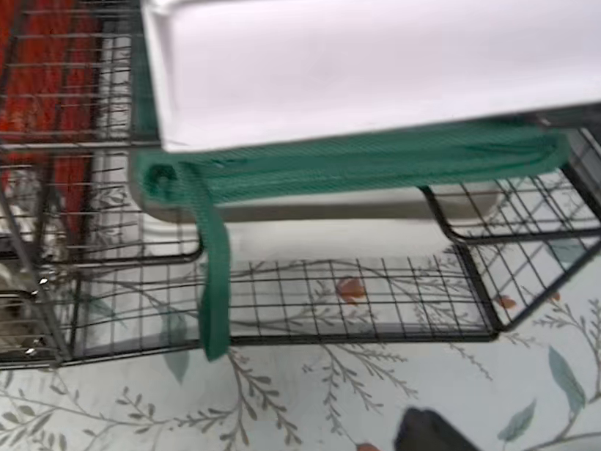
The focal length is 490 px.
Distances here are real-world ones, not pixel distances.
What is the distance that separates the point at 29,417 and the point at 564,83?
24.7 cm

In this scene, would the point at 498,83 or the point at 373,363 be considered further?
the point at 373,363

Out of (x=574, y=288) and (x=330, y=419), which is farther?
(x=574, y=288)

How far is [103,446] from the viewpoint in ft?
0.745

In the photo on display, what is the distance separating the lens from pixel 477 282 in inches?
12.16

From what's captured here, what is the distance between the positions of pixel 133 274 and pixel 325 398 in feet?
0.377

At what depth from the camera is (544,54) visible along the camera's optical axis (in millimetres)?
148

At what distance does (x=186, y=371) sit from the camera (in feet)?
0.828

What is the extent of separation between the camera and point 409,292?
0.301m

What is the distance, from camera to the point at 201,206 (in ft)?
0.578

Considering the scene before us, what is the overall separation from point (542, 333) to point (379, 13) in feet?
0.775

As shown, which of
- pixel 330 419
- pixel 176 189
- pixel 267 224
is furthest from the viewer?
pixel 330 419

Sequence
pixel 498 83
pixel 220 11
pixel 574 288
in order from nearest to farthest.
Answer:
1. pixel 220 11
2. pixel 498 83
3. pixel 574 288

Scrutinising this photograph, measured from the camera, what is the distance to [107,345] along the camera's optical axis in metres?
0.249

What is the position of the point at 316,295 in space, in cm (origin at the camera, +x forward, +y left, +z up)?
(28.9, -0.5, -3.5)

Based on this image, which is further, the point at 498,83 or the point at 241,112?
the point at 498,83

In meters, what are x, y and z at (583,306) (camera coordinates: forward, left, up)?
(0.322, -0.148, -0.037)

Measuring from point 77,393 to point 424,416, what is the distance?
192 mm

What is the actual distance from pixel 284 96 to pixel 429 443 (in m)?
0.077

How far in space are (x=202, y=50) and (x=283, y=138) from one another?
0.038 meters

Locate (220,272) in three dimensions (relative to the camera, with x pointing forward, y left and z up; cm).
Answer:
(18.5, 3.1, -1.6)

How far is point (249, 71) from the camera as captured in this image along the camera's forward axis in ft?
0.390

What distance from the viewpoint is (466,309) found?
30.4cm
